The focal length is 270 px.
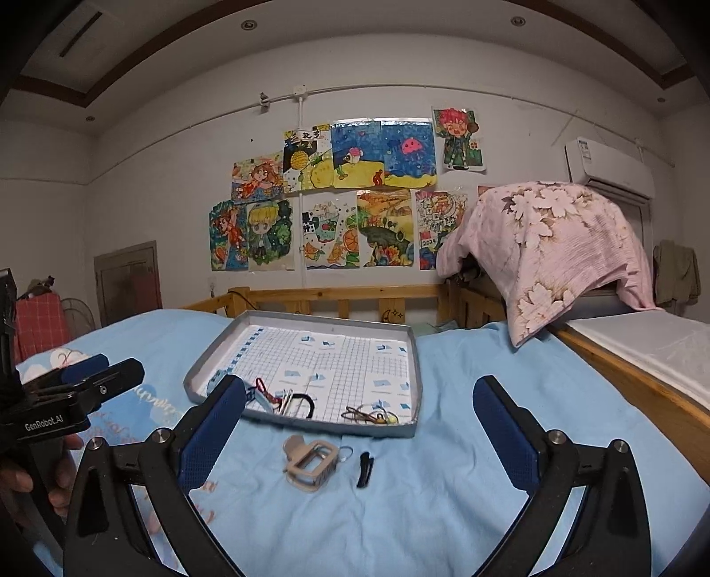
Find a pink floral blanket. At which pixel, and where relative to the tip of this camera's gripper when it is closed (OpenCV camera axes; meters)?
(550,249), offset (0.380, -0.135, 0.305)

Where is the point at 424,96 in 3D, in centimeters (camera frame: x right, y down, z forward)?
(34.1, -104.8, 109.1)

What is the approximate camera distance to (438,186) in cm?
117.6

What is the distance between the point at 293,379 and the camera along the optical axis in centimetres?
41.5

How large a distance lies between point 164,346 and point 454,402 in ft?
1.644

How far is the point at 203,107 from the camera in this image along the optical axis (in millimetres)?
1184

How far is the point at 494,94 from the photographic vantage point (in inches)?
40.93

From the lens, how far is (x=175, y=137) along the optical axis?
123.0 centimetres

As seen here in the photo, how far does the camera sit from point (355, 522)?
175 millimetres

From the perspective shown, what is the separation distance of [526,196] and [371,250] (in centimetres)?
81.1

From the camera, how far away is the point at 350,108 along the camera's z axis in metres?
1.141

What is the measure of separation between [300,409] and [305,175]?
45.77 inches

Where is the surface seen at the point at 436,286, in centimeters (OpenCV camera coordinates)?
(36.3, -5.6, 121.8)

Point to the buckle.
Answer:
(309,464)

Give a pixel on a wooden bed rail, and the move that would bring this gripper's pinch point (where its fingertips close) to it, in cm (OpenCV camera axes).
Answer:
(337, 295), offset (-9.8, -5.4, 113.8)

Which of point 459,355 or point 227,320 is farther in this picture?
point 227,320

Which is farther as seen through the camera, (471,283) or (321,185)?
(321,185)

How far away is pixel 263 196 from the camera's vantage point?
125.8 cm

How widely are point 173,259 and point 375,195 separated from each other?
1.239 meters

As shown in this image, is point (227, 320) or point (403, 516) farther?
point (227, 320)
